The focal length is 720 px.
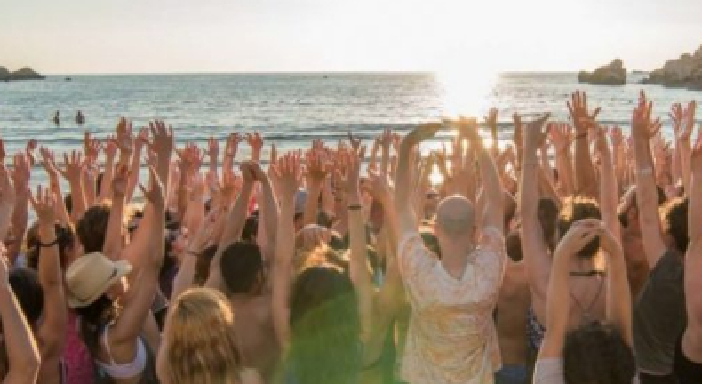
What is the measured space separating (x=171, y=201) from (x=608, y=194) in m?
4.94

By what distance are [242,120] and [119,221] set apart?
5639 centimetres

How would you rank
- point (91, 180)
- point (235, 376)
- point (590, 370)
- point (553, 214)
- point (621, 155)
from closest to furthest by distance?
point (590, 370), point (235, 376), point (553, 214), point (91, 180), point (621, 155)

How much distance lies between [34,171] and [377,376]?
81.3ft

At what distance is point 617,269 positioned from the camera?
3.21m

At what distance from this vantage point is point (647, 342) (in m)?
4.02

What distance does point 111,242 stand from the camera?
185 inches

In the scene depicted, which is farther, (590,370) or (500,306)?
(500,306)

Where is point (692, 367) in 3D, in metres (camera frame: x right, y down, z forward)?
(1.72, 0.88, 3.42)

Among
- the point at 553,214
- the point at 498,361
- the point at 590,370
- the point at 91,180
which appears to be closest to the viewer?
the point at 590,370

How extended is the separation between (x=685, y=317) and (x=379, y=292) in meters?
1.76

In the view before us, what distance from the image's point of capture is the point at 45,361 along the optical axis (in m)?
3.69

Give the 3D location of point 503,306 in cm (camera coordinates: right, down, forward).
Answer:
(101, 76, 464)

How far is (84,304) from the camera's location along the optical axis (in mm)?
3876

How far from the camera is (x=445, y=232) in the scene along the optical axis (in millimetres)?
3643

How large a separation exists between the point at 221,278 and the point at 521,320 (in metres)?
1.96

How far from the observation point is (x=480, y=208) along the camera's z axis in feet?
16.6

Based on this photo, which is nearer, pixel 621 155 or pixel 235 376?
pixel 235 376

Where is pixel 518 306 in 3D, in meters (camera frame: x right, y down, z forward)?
(1.11, 0.76, 4.63)

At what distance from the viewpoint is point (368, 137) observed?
4194 cm

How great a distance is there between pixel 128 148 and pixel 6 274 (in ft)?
11.3

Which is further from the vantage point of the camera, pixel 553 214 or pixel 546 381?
pixel 553 214

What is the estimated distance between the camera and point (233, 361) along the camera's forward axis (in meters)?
3.33
